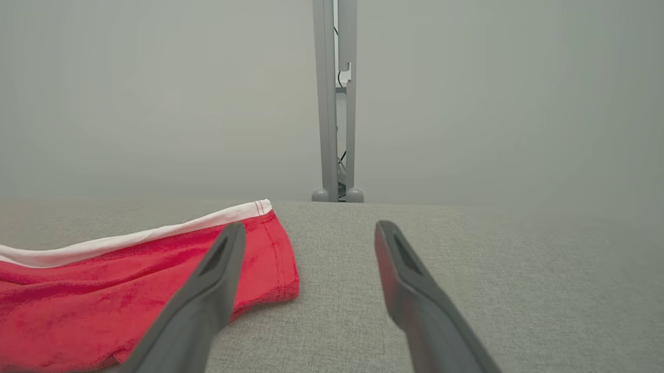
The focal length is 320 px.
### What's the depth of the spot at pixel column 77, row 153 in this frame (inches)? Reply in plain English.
From the viewpoint of this photo, the spot at pixel column 77, row 153 is 27.9 in away.

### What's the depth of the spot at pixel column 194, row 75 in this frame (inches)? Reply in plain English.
From the viewpoint of this photo, the spot at pixel column 194, row 75 is 24.4 in away.

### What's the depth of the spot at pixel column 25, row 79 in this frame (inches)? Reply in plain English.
From the viewpoint of this photo, the spot at pixel column 25, row 79 is 25.1 in away.

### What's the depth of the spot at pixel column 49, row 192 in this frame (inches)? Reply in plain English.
From the viewpoint of this photo, the spot at pixel column 49, row 192 is 30.1 in away.

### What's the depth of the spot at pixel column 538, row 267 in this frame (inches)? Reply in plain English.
From the viewpoint of this photo, the spot at pixel column 538, row 267 is 11.7 in away.

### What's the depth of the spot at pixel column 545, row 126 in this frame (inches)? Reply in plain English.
From the viewpoint of this photo, the spot at pixel column 545, row 126 is 24.2 in away.

